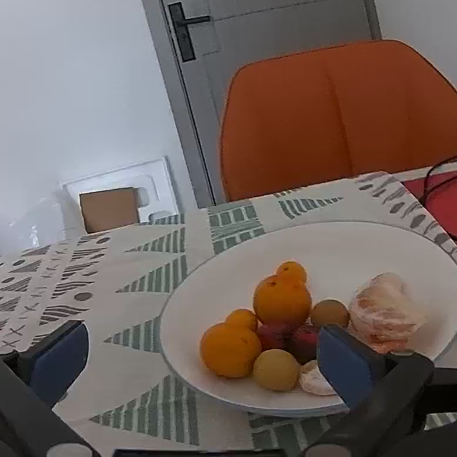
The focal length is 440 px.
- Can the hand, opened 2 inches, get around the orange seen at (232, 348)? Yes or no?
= yes
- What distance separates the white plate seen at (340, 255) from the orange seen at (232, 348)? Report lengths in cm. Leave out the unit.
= 13.4
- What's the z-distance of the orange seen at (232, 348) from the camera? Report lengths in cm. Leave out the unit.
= 25.7
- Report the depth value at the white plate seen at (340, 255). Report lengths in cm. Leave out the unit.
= 34.0
